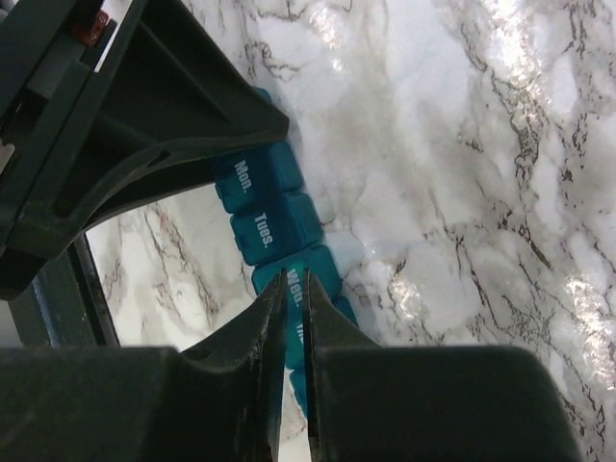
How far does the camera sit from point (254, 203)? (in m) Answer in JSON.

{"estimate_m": 0.19}

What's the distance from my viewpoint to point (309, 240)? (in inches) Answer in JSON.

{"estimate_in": 7}

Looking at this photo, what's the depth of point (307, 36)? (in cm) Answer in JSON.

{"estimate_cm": 18}

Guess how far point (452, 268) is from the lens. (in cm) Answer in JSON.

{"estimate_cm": 17}

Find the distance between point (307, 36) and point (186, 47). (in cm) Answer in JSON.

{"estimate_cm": 6}

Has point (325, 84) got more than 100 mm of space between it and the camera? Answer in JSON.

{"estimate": true}

